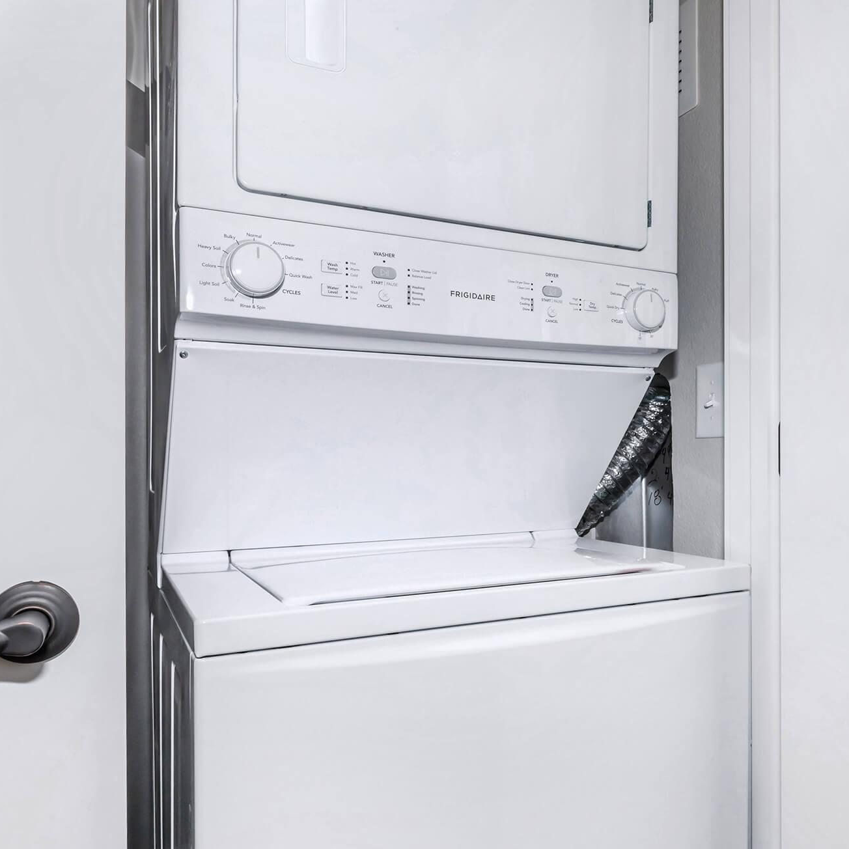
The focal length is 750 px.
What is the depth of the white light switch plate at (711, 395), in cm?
130.0
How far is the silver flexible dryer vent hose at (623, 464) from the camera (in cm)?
143.3
